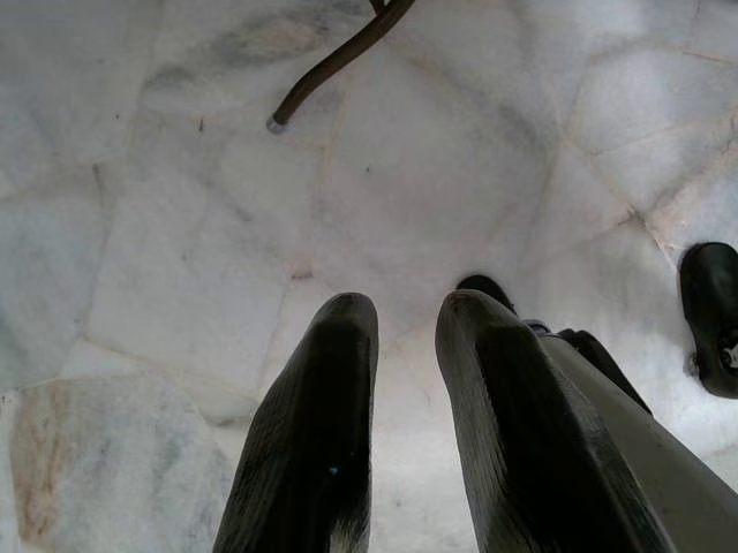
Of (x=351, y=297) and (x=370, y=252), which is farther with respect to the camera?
(x=370, y=252)

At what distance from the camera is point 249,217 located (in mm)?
714

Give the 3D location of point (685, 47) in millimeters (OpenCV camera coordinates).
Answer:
(402, -295, 605)

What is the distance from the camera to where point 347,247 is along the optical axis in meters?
0.689

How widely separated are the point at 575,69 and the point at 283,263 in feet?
1.593

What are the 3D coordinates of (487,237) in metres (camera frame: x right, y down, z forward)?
(0.158, -0.053, 0.652)

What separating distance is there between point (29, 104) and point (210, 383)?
592 millimetres

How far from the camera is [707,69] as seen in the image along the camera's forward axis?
23.69 inches

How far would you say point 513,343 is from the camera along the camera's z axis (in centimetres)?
7.2

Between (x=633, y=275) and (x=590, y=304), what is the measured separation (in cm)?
6.6

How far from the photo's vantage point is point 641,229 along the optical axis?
0.618 meters

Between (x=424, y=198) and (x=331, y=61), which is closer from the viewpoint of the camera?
(x=331, y=61)

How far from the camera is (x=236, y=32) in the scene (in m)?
0.708

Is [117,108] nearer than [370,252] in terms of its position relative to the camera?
No

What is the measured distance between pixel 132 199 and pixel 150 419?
0.354 m

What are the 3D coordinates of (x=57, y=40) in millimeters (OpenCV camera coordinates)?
(-551, -412, 823)

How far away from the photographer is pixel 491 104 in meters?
0.646

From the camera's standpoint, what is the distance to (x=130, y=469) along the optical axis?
765 millimetres

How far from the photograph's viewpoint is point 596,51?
24.50 inches

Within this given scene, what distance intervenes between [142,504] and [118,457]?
8.4 cm

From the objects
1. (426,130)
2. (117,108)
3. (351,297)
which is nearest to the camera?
(351,297)

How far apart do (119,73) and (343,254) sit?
0.489 metres

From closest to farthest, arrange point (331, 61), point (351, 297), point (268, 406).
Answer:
point (268, 406), point (351, 297), point (331, 61)
